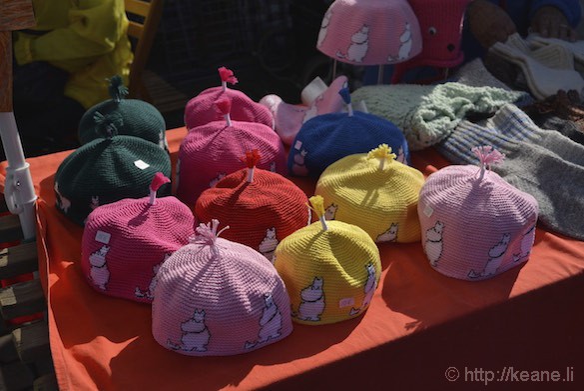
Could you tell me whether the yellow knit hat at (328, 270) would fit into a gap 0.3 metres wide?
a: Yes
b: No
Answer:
a
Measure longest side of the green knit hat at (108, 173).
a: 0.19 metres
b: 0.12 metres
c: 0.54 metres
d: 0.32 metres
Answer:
a
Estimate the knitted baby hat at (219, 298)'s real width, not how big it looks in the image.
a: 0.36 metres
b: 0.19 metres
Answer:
b
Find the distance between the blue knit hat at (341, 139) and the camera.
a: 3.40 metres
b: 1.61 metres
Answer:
b
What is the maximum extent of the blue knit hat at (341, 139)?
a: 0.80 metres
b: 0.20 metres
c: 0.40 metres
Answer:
b
